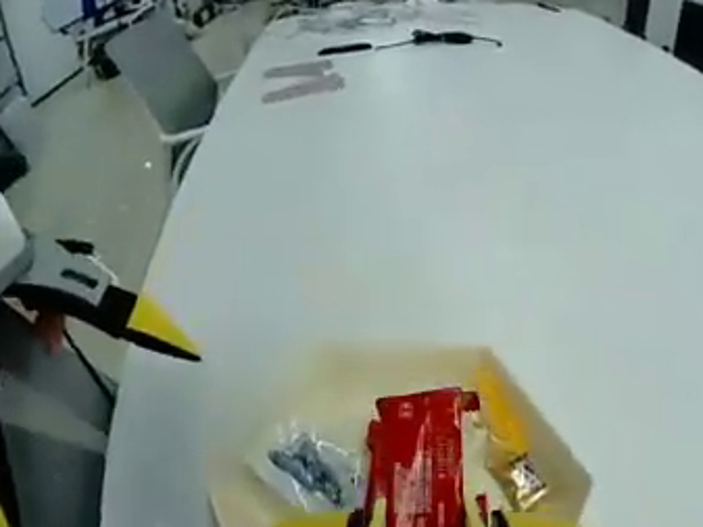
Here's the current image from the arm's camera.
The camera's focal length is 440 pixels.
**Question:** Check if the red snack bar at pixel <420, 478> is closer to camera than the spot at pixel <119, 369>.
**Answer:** yes

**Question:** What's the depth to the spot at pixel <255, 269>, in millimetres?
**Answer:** 411 mm

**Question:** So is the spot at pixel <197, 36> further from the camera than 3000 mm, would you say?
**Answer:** yes

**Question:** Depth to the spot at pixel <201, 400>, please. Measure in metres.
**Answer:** 0.312 m

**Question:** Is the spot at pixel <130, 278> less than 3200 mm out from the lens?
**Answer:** yes

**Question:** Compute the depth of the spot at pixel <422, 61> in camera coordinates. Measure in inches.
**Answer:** 32.2 in

